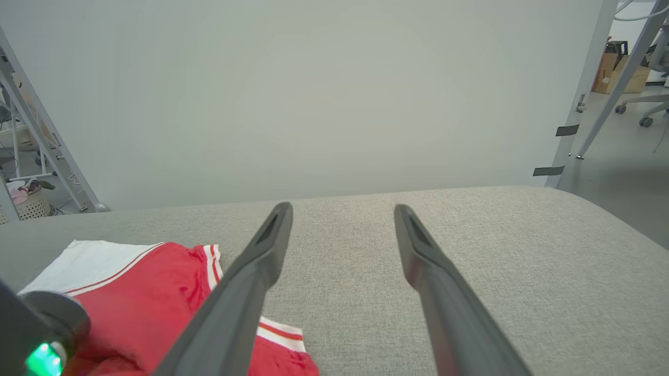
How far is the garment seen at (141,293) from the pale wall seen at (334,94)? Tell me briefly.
Looks like 43.8 cm.
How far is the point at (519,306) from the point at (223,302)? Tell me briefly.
Looks like 23.7 cm.
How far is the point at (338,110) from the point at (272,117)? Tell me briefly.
Looks like 14.1 cm.
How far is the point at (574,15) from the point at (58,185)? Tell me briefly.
Looks like 211.1 cm.
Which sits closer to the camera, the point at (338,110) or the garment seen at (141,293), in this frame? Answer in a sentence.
The garment seen at (141,293) is closest.
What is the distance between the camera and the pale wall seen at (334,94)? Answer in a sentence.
The pale wall seen at (334,94) sits about 51.2 cm away.
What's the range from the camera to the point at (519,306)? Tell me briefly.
Somewhere near 20.4 cm.
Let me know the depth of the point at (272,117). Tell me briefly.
54.6 cm from the camera.
